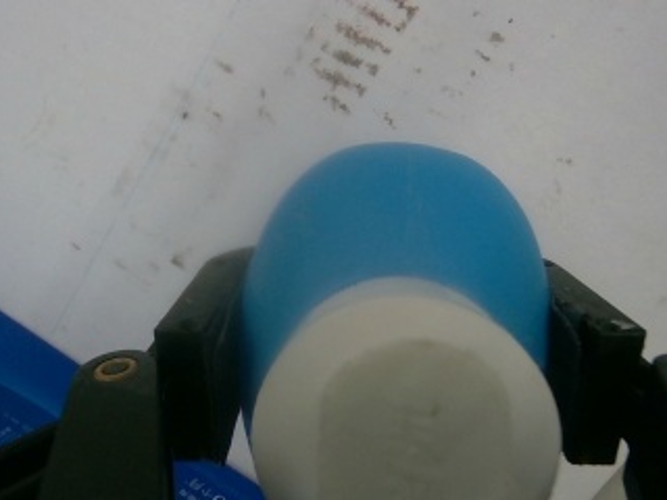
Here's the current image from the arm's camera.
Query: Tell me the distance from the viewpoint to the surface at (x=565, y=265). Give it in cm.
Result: Approximately 22.6 cm.
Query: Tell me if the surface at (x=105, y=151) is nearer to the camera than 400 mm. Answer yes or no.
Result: Yes.
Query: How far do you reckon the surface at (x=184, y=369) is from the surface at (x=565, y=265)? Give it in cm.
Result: roughly 20.9 cm
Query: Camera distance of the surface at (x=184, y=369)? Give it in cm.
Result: The camera is 7.1 cm from the surface at (x=184, y=369).
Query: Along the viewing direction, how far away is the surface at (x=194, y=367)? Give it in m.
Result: 0.071 m from the camera.
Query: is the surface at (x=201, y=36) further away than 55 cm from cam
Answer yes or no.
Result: No.
